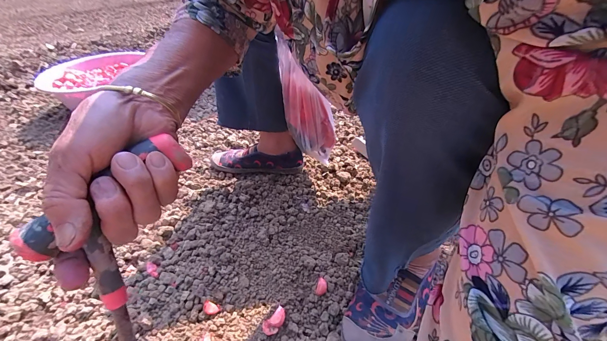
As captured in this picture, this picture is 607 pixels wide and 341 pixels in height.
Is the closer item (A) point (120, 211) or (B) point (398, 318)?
(A) point (120, 211)

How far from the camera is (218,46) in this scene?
299 millimetres

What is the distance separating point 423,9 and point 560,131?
0.084 metres

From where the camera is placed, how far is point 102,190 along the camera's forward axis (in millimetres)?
177

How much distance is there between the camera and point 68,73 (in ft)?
3.126

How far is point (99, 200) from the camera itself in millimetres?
176

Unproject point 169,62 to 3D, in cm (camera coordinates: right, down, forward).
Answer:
(-12.3, -9.9, 24.9)

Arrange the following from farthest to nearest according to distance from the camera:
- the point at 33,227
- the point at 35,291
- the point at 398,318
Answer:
the point at 35,291 > the point at 398,318 > the point at 33,227

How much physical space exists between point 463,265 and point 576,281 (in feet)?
0.144

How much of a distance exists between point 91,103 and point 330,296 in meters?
0.414

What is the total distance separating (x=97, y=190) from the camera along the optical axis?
177 mm

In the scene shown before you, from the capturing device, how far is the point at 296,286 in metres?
0.478

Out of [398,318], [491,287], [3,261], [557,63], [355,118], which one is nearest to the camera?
[557,63]

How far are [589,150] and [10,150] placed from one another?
120.5 centimetres

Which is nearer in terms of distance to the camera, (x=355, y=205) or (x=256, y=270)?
(x=256, y=270)

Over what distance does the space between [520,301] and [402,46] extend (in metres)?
0.140

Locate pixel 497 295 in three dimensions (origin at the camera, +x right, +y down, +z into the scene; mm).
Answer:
(97, 63, 136)

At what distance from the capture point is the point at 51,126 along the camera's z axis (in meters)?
0.903

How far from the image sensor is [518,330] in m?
0.130

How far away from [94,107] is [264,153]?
1.518 ft

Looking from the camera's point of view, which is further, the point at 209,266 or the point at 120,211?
the point at 209,266

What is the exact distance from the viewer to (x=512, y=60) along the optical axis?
0.113 m

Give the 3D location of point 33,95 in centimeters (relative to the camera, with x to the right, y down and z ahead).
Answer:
(-110.0, -30.6, 111.1)
